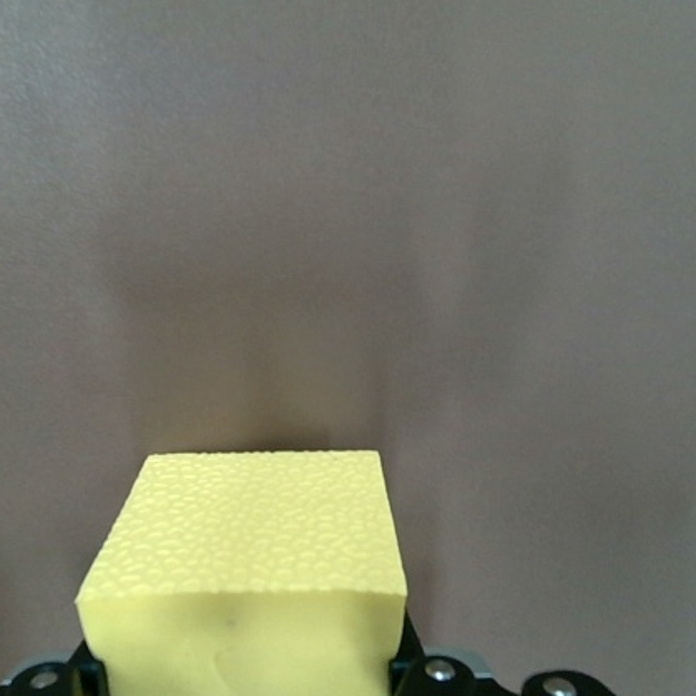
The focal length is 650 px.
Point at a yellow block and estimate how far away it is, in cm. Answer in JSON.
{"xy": [240, 602], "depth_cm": 11.1}
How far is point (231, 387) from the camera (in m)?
0.167
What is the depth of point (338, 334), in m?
0.166
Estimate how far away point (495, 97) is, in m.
0.154
